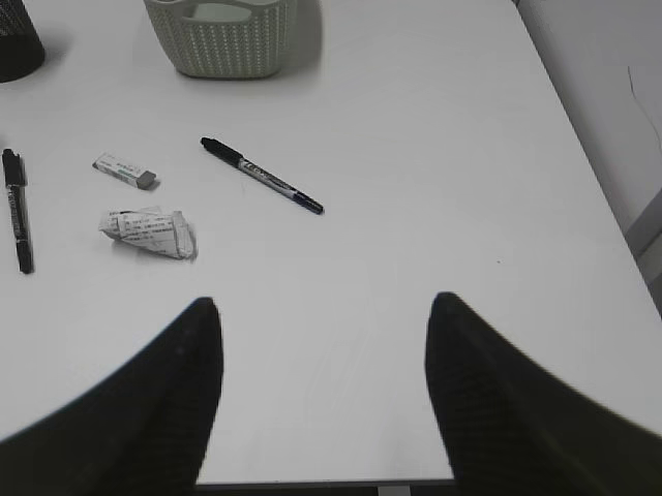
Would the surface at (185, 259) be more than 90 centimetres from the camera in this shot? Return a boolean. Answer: false
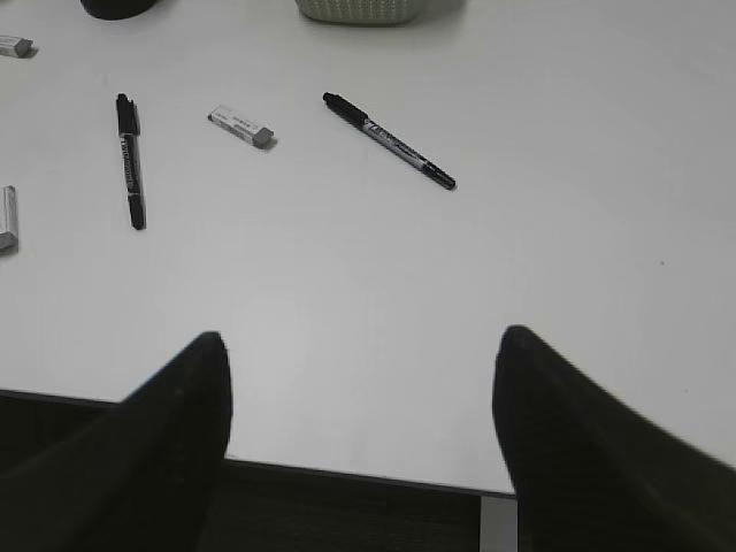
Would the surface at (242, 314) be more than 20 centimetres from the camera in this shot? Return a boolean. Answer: true
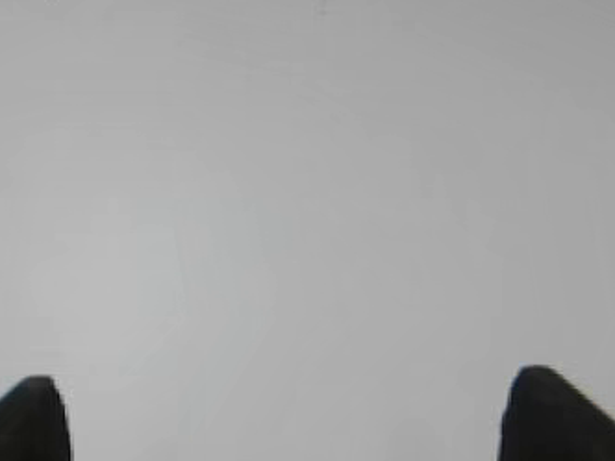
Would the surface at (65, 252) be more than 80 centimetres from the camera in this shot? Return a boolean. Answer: false
